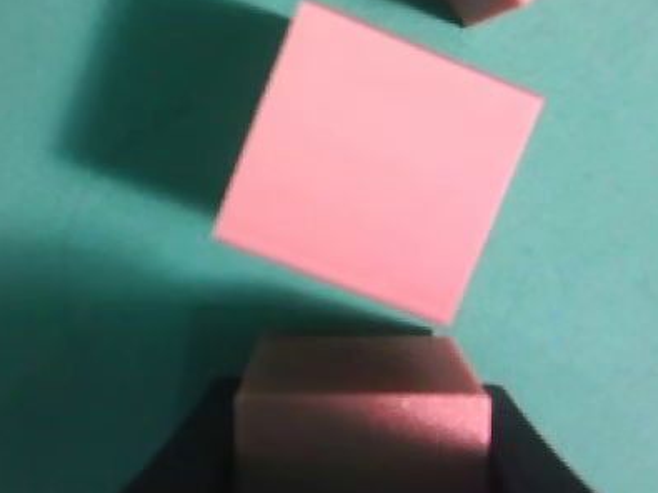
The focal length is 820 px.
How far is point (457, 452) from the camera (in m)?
0.098
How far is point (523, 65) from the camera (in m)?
0.125
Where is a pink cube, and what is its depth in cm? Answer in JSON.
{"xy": [362, 433], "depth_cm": 9.7}
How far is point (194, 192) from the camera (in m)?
0.123
